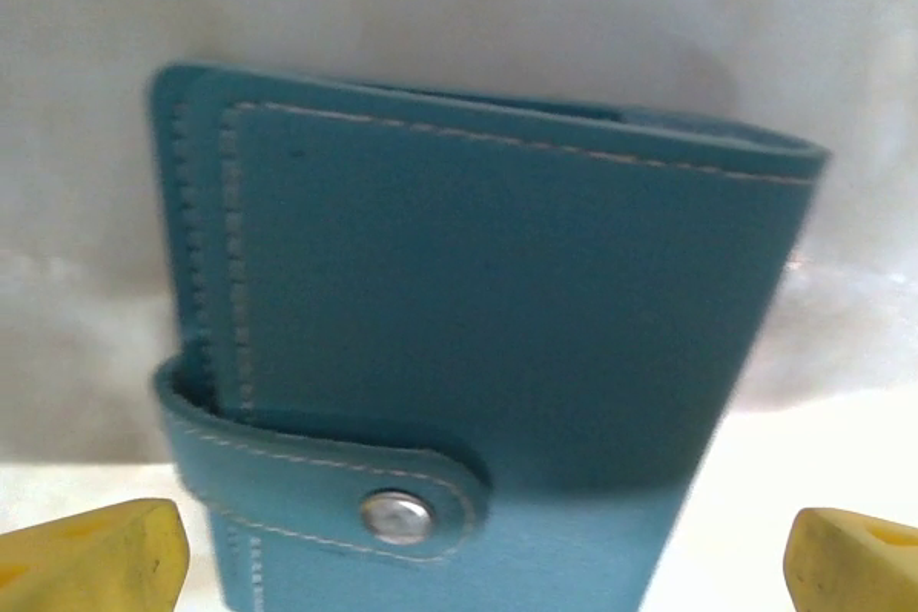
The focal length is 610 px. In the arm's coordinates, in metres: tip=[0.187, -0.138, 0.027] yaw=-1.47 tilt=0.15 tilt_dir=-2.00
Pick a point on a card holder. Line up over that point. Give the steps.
Card holder: at (492, 324)
Where the gripper would land: (486, 533)
Gap right in the image ≈ 0.000 m
Gap up in the image ≈ 0.041 m
Image right, in the arm's axes = (cos(yaw), sin(yaw)) = (cos(-1.47), sin(-1.47)) = (0.101, -0.995)
Image up, in the arm's axes = (-sin(yaw), cos(yaw)) = (0.995, 0.101)
Move = gap right × image right + gap up × image up = 0.000 × (0.101, -0.995) + 0.041 × (0.995, 0.101) = (0.041, 0.004) m
Goal = tip + move = (0.187, -0.138) + (0.041, 0.004) = (0.228, -0.134) m
Distance to move = √(0.041² + 0.004²) = 0.041 m
Lined up before the move (within 0.02 m)? 0.041 ≥ 0.02, so no
